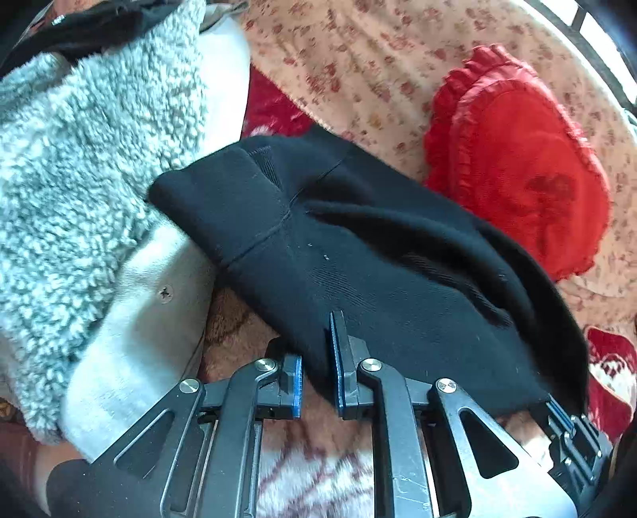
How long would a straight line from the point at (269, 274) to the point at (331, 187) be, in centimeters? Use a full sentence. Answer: The point at (331, 187) lies at a distance from the point at (269, 274) of about 13.4 cm.
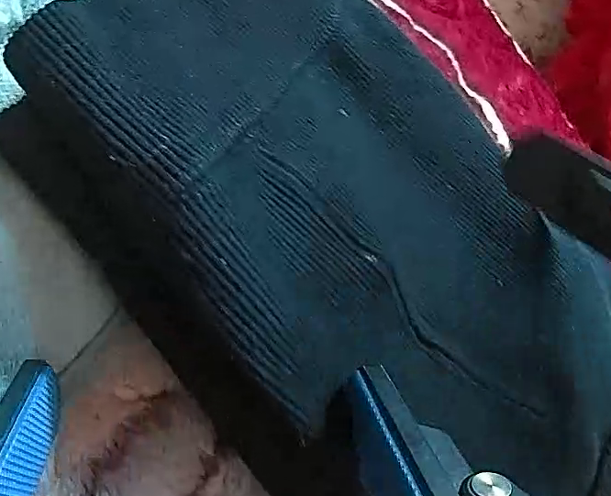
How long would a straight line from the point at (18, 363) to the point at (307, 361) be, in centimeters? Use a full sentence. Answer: The point at (307, 361) lies at a distance from the point at (18, 363) of about 6.3 cm.
